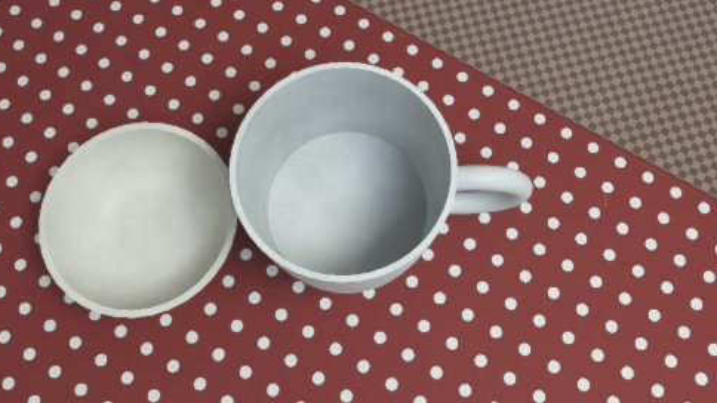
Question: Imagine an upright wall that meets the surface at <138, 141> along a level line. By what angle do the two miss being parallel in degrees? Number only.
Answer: 22

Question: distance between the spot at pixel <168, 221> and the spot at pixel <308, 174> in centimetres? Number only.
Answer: 7.0

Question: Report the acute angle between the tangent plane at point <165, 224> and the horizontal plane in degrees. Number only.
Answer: 0

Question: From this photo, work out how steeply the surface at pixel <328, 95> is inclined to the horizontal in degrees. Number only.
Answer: 88

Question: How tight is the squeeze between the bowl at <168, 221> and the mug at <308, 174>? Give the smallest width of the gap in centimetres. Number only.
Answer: 0.6

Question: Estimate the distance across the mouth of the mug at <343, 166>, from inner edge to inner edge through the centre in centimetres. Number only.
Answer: 8.1

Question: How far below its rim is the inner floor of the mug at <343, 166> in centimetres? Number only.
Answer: 7.0

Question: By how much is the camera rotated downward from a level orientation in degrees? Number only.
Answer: 77

